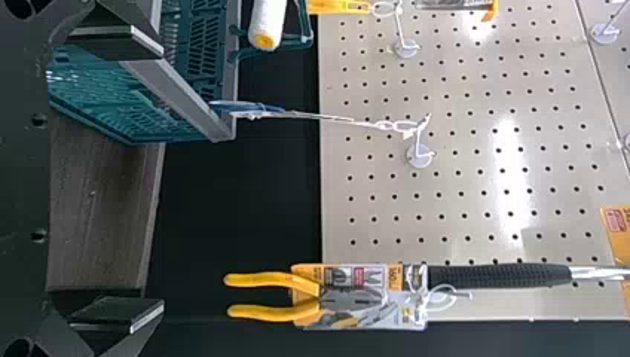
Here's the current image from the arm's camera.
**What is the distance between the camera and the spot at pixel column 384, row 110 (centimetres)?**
46.9

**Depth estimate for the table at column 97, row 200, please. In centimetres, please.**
39.6

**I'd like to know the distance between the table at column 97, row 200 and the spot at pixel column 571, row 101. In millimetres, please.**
641

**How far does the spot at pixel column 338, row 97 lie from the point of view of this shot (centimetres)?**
48.2

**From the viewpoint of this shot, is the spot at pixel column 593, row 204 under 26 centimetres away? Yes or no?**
no

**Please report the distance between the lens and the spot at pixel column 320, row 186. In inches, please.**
18.4

